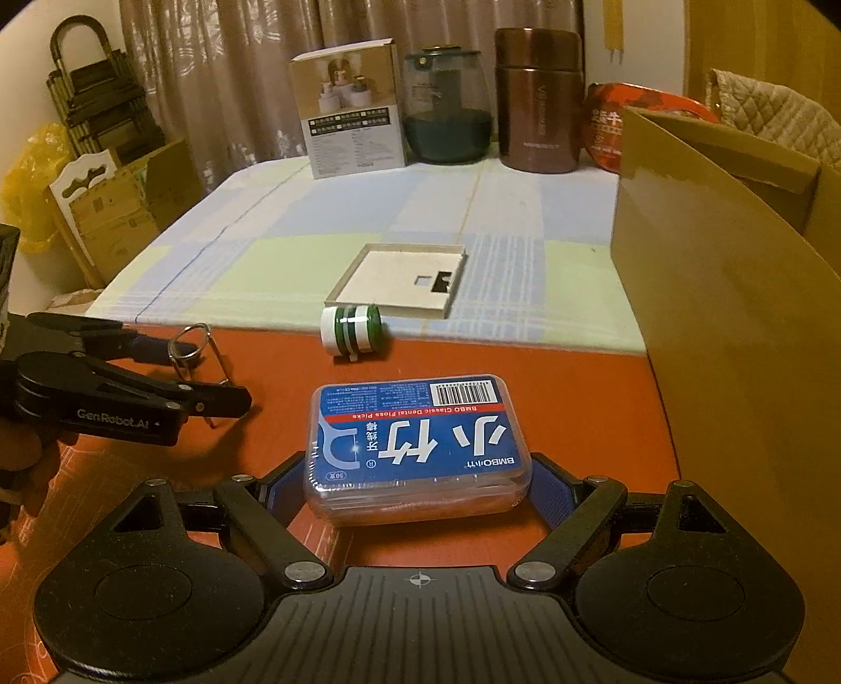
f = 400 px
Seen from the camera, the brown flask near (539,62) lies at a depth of 13in.
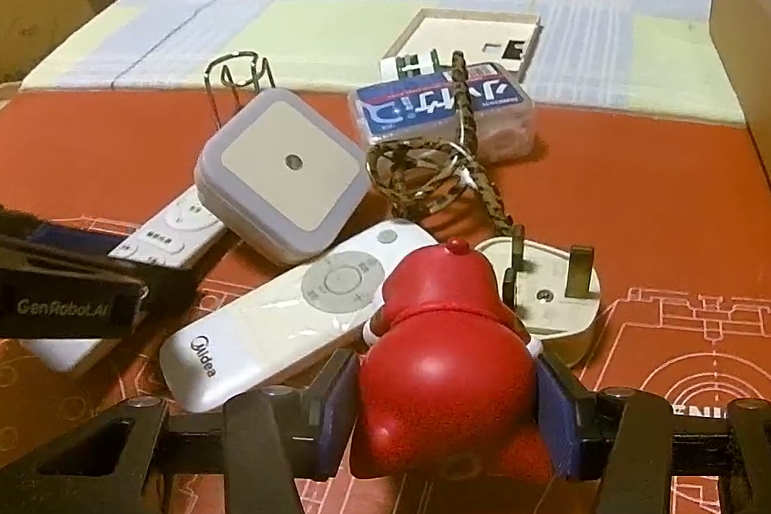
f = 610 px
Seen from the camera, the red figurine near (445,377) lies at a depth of 5in.
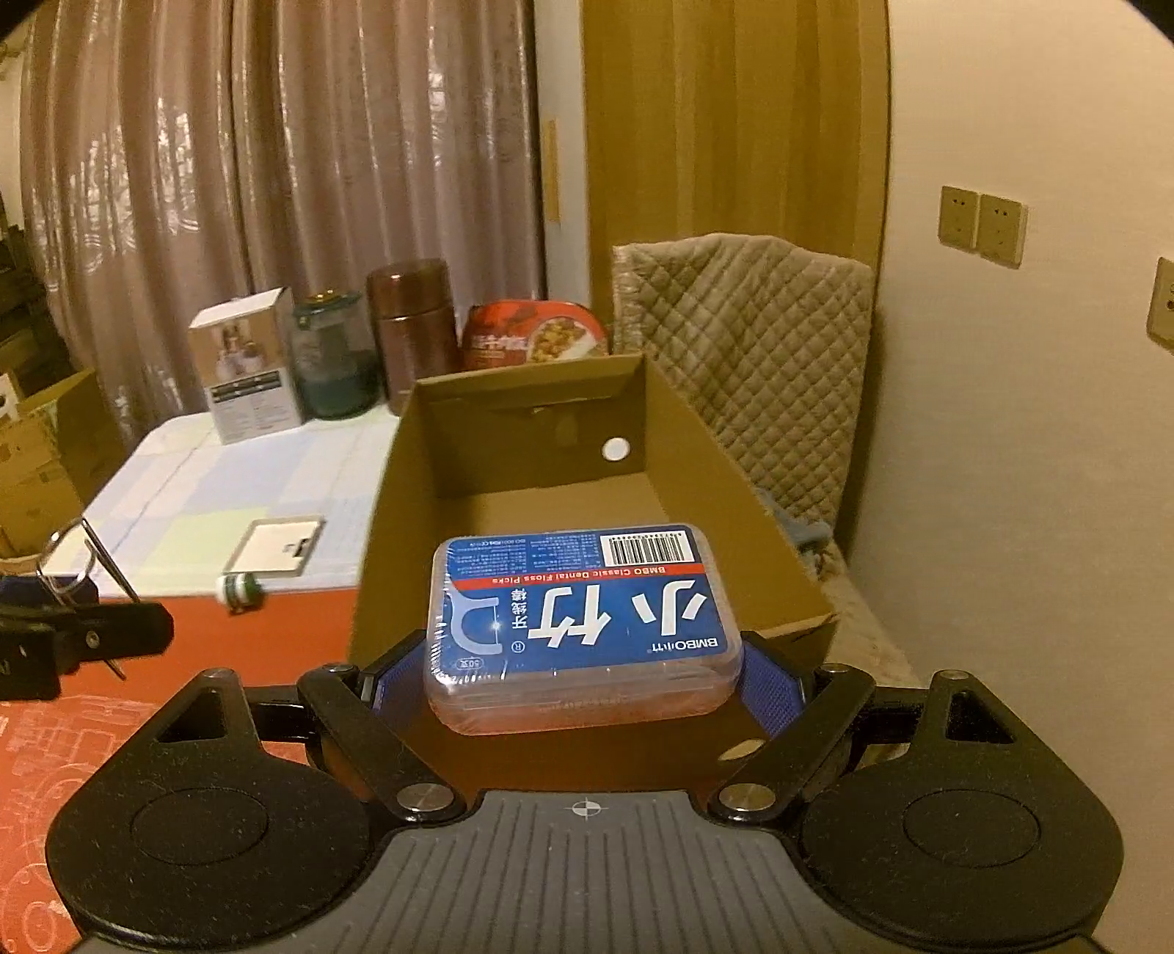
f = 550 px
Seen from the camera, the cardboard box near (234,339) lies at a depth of 23in.
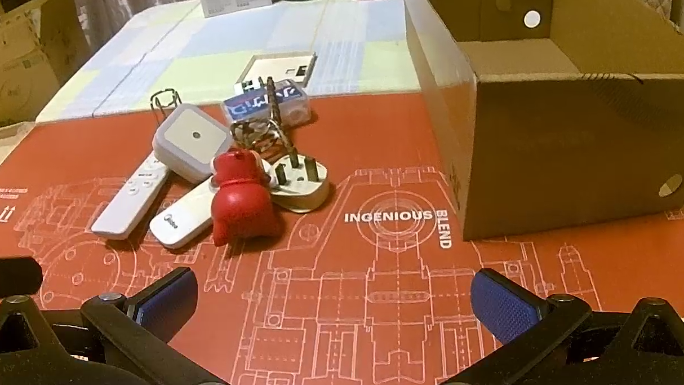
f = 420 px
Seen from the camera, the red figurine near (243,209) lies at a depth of 12in.
